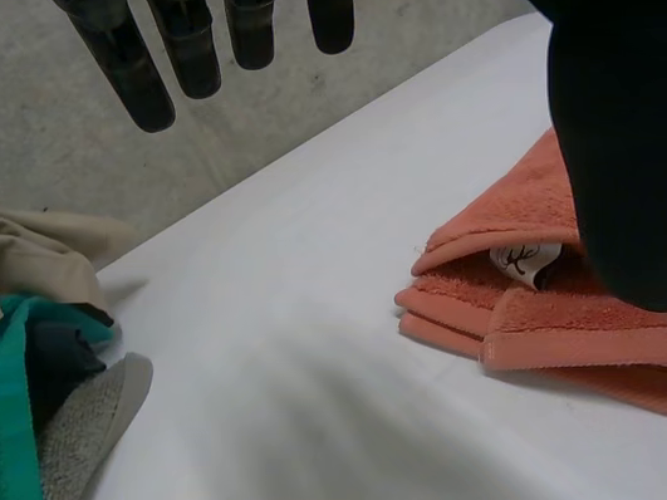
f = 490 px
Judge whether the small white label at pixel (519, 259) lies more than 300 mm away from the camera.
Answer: Nope
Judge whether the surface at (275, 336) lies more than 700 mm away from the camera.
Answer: Nope
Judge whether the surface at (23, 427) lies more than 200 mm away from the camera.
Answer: Yep
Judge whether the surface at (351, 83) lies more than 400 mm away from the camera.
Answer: Yep
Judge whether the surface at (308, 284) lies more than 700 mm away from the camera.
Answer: Nope
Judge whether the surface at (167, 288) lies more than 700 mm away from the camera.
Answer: Nope
